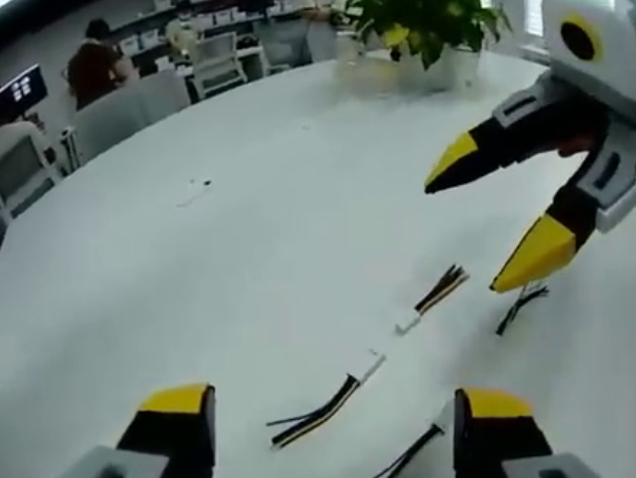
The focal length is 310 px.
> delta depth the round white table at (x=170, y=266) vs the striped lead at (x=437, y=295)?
74 mm
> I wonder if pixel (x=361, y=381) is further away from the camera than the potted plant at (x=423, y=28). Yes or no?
No
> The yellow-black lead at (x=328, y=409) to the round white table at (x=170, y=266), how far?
219 mm
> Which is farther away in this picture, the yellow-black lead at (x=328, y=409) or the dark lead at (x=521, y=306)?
The dark lead
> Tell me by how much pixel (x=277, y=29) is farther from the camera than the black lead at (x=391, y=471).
2198 mm
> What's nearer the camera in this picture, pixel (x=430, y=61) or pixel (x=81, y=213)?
Pixel (x=81, y=213)
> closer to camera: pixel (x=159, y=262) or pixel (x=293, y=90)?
Pixel (x=159, y=262)
